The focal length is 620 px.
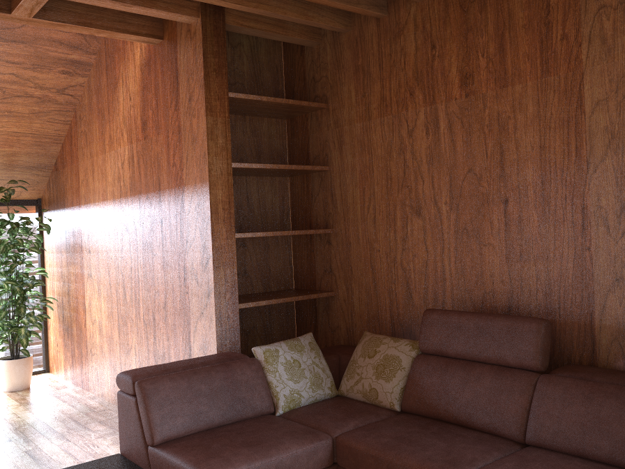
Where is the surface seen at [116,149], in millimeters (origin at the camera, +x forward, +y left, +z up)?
(4147, 1323, 576)

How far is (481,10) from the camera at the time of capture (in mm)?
2871

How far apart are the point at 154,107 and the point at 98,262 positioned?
1.40 m

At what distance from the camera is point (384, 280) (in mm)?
3427

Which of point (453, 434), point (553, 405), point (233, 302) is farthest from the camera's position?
point (233, 302)

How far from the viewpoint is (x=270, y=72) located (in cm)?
399

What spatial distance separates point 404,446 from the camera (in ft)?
7.80

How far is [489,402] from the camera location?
2507 millimetres

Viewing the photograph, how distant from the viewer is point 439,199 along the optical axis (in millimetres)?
3111

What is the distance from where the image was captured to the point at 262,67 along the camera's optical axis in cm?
395

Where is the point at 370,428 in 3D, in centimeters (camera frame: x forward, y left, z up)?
(260, -24, -81)

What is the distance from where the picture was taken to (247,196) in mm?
3854

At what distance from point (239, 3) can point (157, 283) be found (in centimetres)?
169

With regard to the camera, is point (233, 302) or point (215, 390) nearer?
point (215, 390)

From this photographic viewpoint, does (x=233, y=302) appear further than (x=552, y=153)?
Yes

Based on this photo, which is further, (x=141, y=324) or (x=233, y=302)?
(x=141, y=324)

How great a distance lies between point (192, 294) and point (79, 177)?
1.89 meters

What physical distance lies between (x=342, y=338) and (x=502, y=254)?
1.24m

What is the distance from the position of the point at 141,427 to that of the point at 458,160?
189 centimetres

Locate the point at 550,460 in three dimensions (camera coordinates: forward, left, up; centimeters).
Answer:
(216, -82, -79)

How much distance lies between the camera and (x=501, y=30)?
9.17 feet

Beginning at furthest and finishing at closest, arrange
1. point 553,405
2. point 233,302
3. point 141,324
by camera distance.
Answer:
point 141,324
point 233,302
point 553,405

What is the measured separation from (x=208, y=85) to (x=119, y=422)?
1.71 metres
